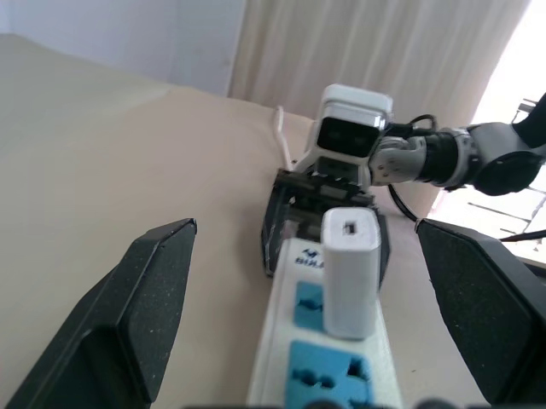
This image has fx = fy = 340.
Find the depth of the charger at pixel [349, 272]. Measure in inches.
5.8 in from the camera.
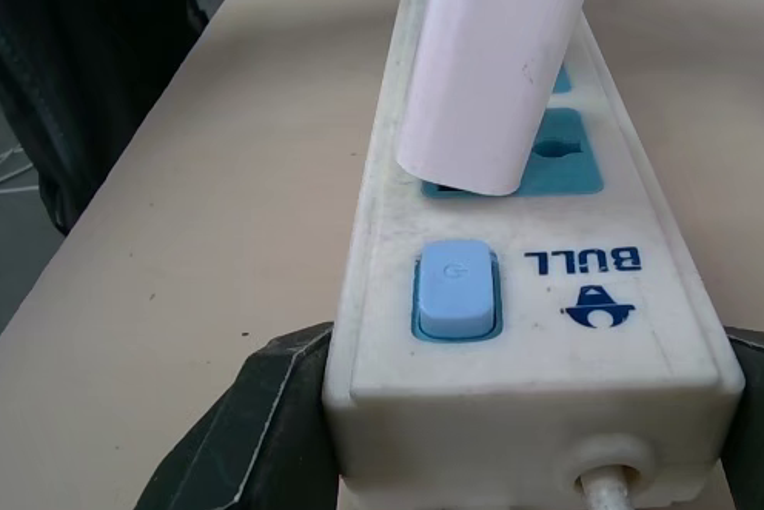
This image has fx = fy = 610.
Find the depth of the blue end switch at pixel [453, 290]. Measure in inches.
3.4 in from the camera.
